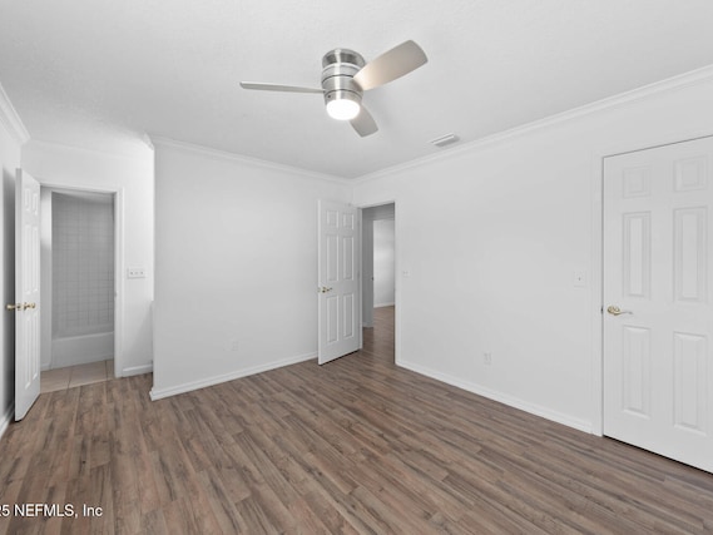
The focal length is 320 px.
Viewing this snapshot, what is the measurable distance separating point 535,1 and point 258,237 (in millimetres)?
3233

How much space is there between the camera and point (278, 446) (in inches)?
90.5

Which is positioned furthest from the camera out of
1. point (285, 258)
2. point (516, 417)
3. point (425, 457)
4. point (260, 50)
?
point (285, 258)

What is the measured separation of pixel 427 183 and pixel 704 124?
7.08 feet

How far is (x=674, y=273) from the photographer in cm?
207

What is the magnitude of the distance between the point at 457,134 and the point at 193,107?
2245 millimetres

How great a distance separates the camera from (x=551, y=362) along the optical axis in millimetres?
2645

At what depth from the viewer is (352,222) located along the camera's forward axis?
4530 millimetres

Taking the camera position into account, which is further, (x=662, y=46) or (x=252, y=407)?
(x=252, y=407)

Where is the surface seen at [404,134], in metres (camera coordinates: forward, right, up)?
(2.95, 0.45, 1.23)

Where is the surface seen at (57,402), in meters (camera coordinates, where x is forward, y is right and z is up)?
(3.03, -2.78, -1.26)

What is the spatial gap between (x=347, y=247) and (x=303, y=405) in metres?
2.19

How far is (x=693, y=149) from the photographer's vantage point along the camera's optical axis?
1987 mm

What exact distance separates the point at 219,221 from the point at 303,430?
2328mm

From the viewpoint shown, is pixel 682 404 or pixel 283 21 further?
pixel 682 404

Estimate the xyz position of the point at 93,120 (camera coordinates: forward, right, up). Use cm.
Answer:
(275, -222, 124)

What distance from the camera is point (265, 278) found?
12.8 feet

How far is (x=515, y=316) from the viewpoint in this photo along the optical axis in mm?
2880

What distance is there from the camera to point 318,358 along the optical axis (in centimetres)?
410

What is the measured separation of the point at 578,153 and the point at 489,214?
843 mm

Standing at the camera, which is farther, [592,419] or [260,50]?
[592,419]

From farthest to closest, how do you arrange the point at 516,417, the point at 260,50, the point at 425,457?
the point at 516,417
the point at 425,457
the point at 260,50

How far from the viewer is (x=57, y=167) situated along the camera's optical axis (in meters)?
3.35
